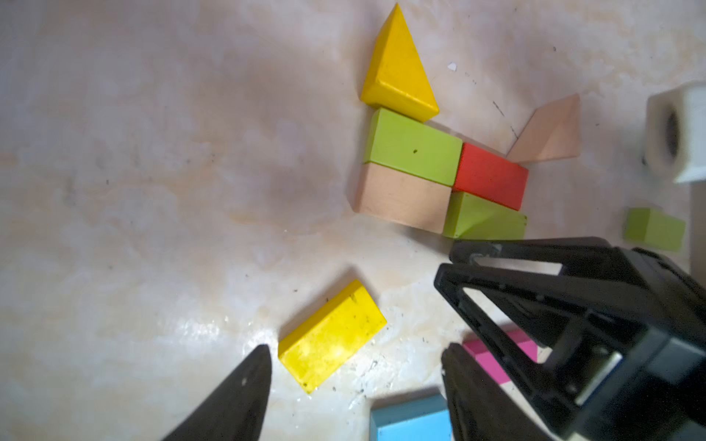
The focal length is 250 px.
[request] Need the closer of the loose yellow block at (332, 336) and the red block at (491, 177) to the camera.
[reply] the loose yellow block
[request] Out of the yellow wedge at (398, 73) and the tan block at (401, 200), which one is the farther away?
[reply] the tan block
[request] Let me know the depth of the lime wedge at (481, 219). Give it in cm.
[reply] approx. 17.1 cm
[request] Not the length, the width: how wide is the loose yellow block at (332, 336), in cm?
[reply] approx. 3.3 cm
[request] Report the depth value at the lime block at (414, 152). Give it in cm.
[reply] approx. 15.3 cm
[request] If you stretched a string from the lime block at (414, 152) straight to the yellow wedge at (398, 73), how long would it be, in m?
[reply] approx. 0.043 m
